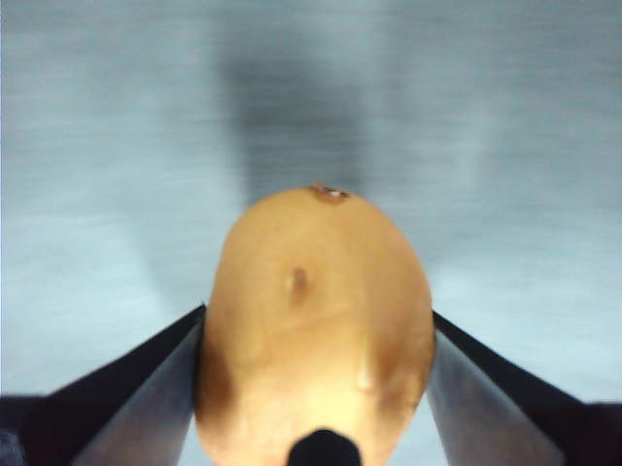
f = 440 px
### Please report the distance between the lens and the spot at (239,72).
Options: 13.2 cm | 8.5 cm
13.2 cm

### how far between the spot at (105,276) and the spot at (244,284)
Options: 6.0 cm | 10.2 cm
10.2 cm

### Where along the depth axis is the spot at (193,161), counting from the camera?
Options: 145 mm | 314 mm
145 mm

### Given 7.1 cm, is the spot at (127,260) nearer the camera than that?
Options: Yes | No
No

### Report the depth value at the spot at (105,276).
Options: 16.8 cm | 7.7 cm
16.8 cm

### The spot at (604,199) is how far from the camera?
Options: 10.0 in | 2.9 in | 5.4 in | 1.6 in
5.4 in

